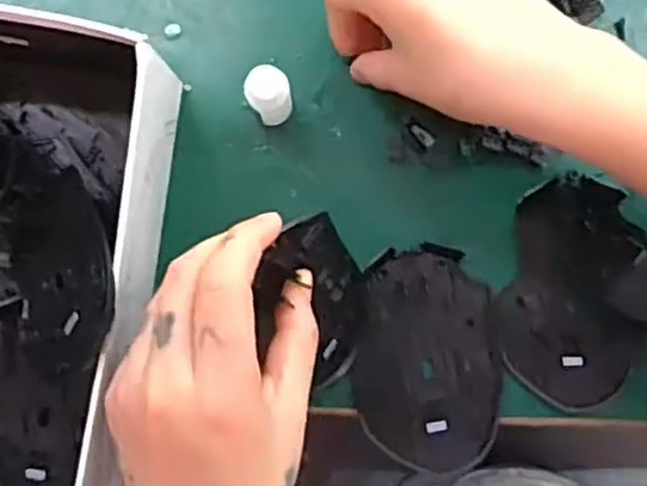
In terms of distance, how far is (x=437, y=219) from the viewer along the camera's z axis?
0.415 m

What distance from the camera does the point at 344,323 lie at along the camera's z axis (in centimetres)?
39.4

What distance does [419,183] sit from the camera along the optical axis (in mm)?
415

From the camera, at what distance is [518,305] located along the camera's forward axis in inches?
16.26

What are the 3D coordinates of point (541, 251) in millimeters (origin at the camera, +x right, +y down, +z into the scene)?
(116, 4, 414)

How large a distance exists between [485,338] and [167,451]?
0.611ft

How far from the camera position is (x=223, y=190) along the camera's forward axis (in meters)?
0.415

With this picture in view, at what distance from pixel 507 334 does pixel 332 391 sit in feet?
0.322

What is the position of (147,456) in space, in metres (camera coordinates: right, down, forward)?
(-0.066, 0.080, 0.304)

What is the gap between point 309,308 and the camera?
0.336 metres

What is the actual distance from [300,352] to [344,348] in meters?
0.073

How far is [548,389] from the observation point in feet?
1.346

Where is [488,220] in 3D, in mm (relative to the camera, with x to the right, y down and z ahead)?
(88, -13, 414)

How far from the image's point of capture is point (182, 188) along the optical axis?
417mm

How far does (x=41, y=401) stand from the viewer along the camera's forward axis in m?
0.404
